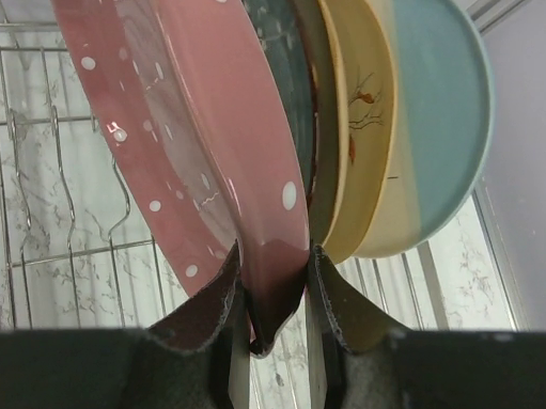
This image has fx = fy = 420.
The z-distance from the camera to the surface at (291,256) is 11.9 cm.
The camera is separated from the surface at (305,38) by 18.9 cm.
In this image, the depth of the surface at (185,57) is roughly 9.6 cm.
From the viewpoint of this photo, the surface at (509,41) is 47.8 cm away.
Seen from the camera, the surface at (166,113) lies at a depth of 20.2 cm.
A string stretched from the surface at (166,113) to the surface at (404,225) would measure 17.0 cm.
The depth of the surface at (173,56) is 9.5 cm.
